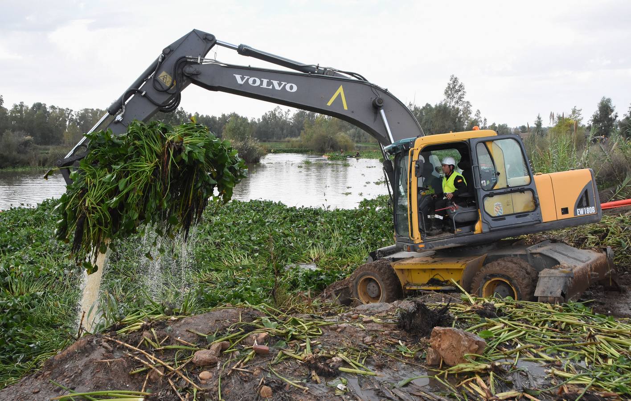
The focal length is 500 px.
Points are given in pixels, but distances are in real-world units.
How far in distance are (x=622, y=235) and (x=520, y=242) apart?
2254mm

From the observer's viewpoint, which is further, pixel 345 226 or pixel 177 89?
pixel 345 226

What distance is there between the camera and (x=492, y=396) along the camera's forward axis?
10.9ft

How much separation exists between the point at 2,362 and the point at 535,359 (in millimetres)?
5324

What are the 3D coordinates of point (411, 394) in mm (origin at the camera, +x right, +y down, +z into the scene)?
(671, 1358, 3496)

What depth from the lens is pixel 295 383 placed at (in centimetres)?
354

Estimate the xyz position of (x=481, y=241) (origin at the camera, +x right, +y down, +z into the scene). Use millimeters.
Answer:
(2250, 551, 6738)

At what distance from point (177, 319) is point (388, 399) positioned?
206 cm

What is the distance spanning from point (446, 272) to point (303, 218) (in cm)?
648

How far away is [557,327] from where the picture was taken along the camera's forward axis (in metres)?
4.52

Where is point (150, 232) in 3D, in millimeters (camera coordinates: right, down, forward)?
(-1920, 371, 5797)

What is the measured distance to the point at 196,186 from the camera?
16.1ft

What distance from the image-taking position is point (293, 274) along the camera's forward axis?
851 centimetres

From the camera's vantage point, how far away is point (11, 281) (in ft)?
24.7

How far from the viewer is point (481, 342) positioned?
150 inches

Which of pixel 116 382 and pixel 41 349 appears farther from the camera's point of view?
pixel 41 349

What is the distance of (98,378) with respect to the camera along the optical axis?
12.0 feet

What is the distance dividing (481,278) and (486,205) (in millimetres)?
950

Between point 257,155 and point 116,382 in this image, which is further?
point 257,155

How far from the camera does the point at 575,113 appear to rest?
18656 mm

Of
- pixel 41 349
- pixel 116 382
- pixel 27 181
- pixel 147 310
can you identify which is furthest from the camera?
pixel 27 181

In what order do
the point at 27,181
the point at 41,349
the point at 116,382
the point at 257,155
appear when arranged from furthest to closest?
the point at 257,155 → the point at 27,181 → the point at 41,349 → the point at 116,382

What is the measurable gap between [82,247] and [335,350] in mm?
2696
